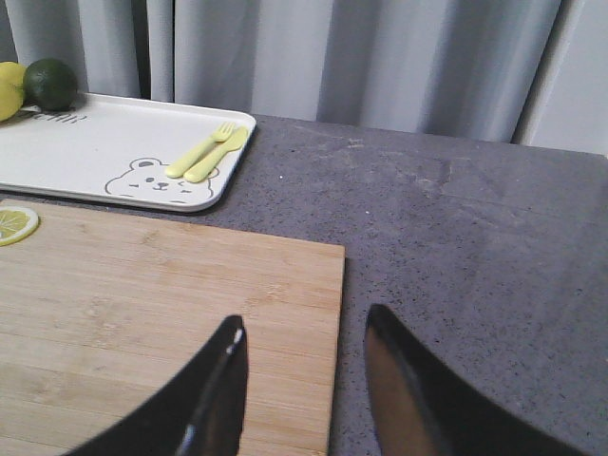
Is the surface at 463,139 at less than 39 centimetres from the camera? no
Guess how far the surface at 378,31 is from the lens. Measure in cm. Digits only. 67.1
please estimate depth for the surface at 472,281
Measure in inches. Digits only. 16.8
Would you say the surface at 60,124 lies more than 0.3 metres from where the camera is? yes
